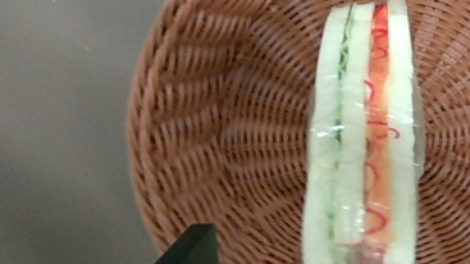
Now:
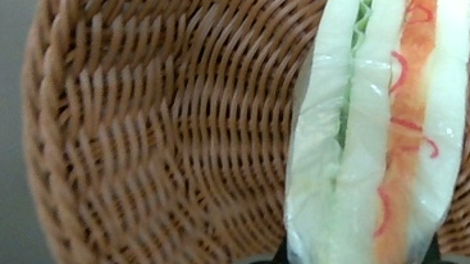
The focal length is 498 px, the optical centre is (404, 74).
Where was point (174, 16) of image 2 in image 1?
[215, 77]
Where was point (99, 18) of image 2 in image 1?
[170, 86]
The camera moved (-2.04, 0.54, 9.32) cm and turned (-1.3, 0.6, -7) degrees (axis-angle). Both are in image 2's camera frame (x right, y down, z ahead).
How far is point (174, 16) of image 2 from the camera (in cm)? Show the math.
In image 1: (215, 77)
Lens distortion: small
With the camera's turn undone = (215, 77) rotated by (1.3, -0.6, 7) degrees = (211, 42)
Disparity in x = 211 − 174 = 37 px
Pixels from centre = 211 − 404 = -193 px
Depth = (focal length × move right − pixels from centre × move ahead) ÷ disparity = (498 × (-2.04) − (-193) × 9.32) ÷ 37 = (-1015.92 − (-1798.76)) ÷ 37 = 782.84 ÷ 37 = 21.2 cm
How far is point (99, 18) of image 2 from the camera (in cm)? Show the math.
In image 1: (170, 86)
Lens distortion: small
With the camera's turn undone = (170, 86) rotated by (1.3, -0.6, 7) degrees = (165, 46)
Disparity in x = 165 − 99 = 66 px
Pixels from centre = 165 − 404 = -239 px
Depth = (focal length × move right − pixels from centre × move ahead) ÷ disparity = (498 × (-2.04) − (-239) × 9.32) ÷ 66 = (-1015.92 − (-2227.48)) ÷ 66 = 1211.56 ÷ 66 = 18.4 cm
